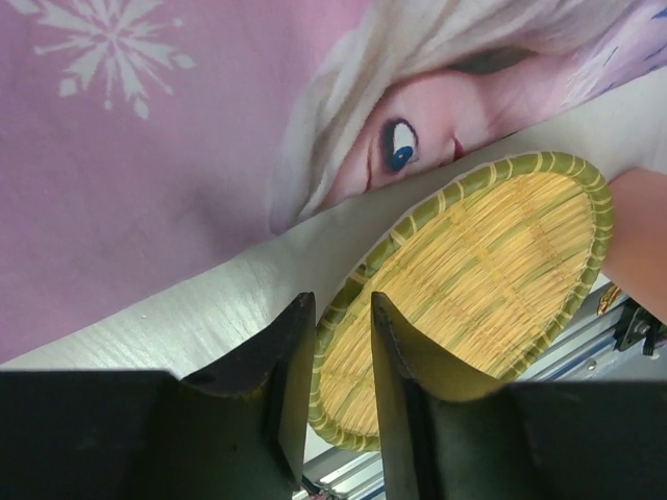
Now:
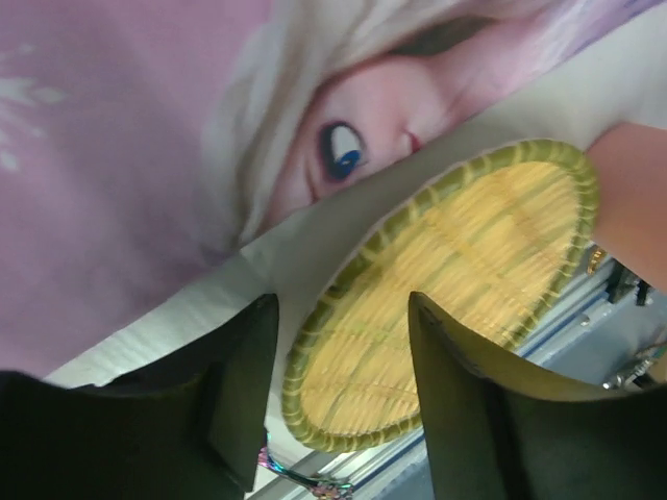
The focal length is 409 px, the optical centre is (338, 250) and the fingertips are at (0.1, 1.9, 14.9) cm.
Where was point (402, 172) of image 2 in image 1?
[442, 173]
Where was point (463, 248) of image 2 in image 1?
[482, 255]
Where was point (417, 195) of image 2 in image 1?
[446, 188]
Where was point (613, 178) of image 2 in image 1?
[626, 213]
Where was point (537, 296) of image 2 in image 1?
[550, 316]
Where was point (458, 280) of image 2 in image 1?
[475, 288]
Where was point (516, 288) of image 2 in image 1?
[530, 305]
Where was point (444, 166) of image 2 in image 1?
[474, 165]
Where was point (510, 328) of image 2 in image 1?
[522, 347]
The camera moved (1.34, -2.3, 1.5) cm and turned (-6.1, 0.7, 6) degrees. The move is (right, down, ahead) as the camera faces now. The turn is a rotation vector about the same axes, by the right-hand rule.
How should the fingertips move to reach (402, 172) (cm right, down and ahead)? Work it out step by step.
Match in image 1: (442, 173)
Lens distortion: small
Without the rotation = (442, 173) rotated by (6.1, -0.7, -6) degrees = (428, 117)
Disparity in y = 117 - 172 = -55 px
Pixels from centre = 117 - 250 = -133 px
Depth = (focal length * move down - pixels from centre * move ahead) / disparity = (409 * (-2.3) - (-133) * 1.5) / (-55) = (-940.7 - (-199.5)) / (-55) = -741.2 / (-55) = 13.5 cm
Right of the camera = (x - centre x) * depth / focal length = (402 - 338) * 13.5 / 409 = 2.1 cm
Down from the camera = (y - centre y) * depth / focal length = (172 - 250) * 13.5 / 409 = -2.6 cm
Offset = (right, down, depth) - fingertips = (2.1, -2.6, 13.5) - (0.1, 1.9, 14.9) = (2.0, -4.5, -1.4) cm
Would closing now pinch that exact spot? no
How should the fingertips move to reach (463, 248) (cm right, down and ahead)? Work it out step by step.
Match in image 1: (482, 255)
Lens distortion: small
Without the rotation = (482, 255) rotated by (6.1, -0.7, -6) degrees = (475, 197)
Disparity in y = 197 - 248 = -51 px
Pixels from centre = 197 - 250 = -53 px
Depth = (focal length * move down - pixels from centre * move ahead) / disparity = (409 * (-2.3) - (-53) * 1.5) / (-51) = (-940.7 - (-79.5)) / (-51) = -861.2 / (-51) = 16.9 cm
Right of the camera = (x - centre x) * depth / focal length = (463 - 338) * 16.9 / 409 = 5.2 cm
Down from the camera = (y - centre y) * depth / focal length = (248 - 250) * 16.9 / 409 = -0.1 cm
Offset = (right, down, depth) - fingertips = (5.2, -0.1, 16.9) - (0.1, 1.9, 14.9) = (5.1, -2.0, 2.0) cm
Would closing now pinch that exact spot? no
